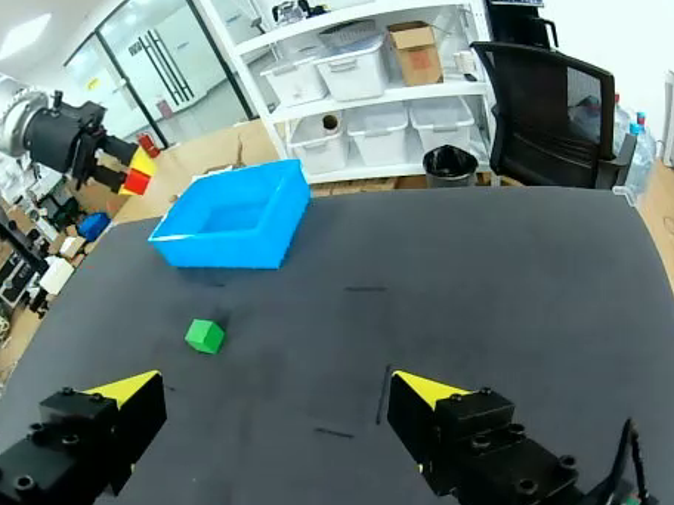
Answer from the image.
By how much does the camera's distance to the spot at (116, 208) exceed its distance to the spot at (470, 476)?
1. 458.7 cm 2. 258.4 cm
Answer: 2
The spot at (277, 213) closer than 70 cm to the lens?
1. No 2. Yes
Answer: 2
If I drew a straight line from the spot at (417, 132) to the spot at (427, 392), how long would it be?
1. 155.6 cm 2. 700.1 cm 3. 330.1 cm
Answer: 1
